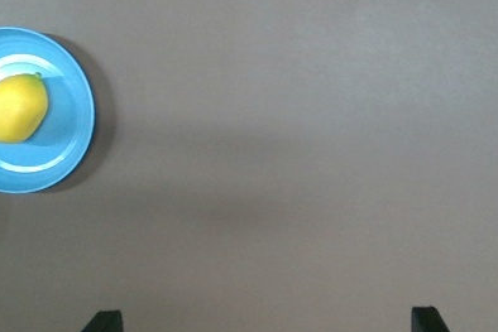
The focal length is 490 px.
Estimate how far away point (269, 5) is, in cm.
57.8
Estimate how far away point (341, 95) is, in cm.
58.4
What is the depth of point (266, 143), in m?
0.592
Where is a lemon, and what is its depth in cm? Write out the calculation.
Pixel: (14, 106)
Edge pixels: (13, 76), (13, 143)
Size in the image = 143 − 76 = 67 px
Real size ≈ 7.6 cm
Depth = focal length × real size / size in the image = 490 × 7.6 / 67 = 55.6 cm
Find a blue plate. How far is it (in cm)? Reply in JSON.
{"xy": [52, 163], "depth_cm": 59.0}
